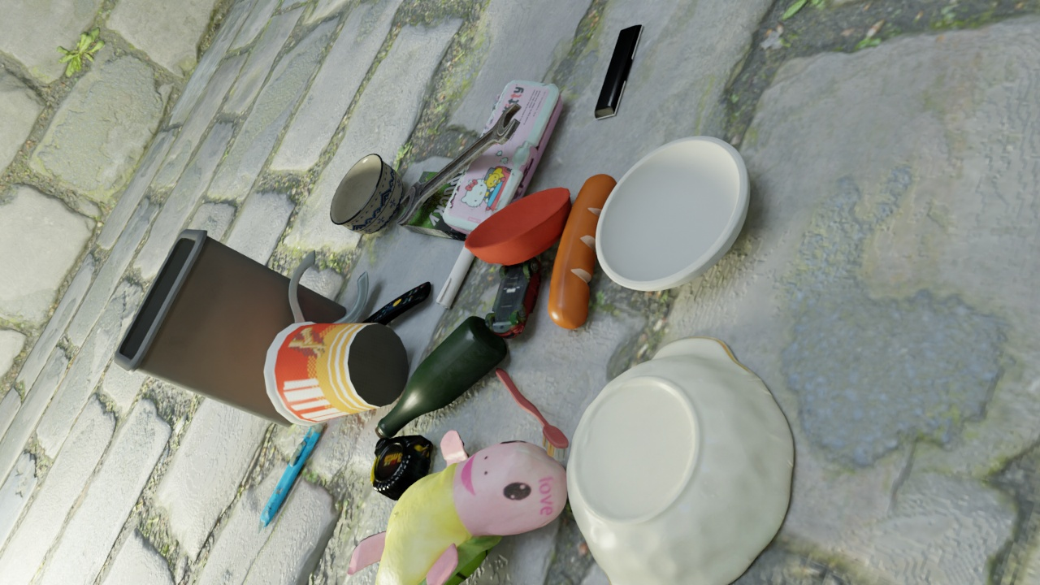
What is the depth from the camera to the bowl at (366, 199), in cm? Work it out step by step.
Opposite edges: (380, 155), (344, 226)
True span parallel to the image plane ≈ 11.4 cm
Span in the image = √((380 − 344)² + (226 − 155)²) = 80 px
Focal length ≈ 750 px
Depth = focal length × true span / span in the image = 750 × 11.4 / 80 = 106.9 cm
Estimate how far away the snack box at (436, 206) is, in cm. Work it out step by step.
Opposite edges: (433, 171), (433, 236)
True span parallel to the image plane ≈ 8.3 cm
Span in the image = 236 − 171 = 65 px
Depth = focal length × true span / span in the image = 750 × 8.3 / 65 = 95.8 cm
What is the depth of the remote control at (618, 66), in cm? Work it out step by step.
Opposite edges: (633, 25), (603, 119)
True span parallel to the image plane ≈ 11.0 cm
Span in the image = √((633 − 603)² + (119 − 25)²) = 99 px
Depth = focal length × true span / span in the image = 750 × 11.0 / 99 = 83.3 cm
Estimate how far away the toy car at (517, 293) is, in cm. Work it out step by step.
Opposite edges: (531, 259), (505, 338)
True span parallel to the image plane ≈ 8.5 cm
Span in the image = √((531 − 505)² + (338 − 259)²) = 83 px
Depth = focal length × true span / span in the image = 750 × 8.5 / 83 = 76.8 cm
